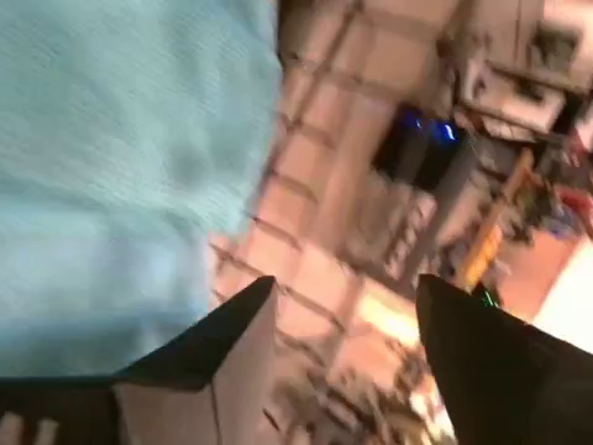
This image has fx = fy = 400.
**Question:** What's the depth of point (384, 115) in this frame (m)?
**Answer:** The distance from the camera to point (384, 115) comes out to 2.52 m.

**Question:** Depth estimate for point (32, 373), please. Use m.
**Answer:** The depth of point (32, 373) is 0.13 m.

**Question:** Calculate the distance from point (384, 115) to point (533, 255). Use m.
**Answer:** The vector from point (384, 115) to point (533, 255) has a length of 1.63 m.

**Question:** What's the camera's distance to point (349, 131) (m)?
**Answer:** From where the picture was taken, point (349, 131) is about 2.34 m away.

